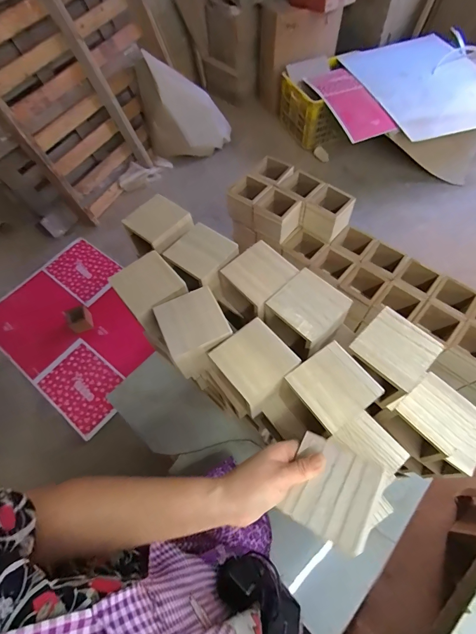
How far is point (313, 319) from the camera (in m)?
0.456
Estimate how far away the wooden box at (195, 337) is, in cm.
49.0
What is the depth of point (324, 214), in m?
0.819
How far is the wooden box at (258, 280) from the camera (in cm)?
52.5
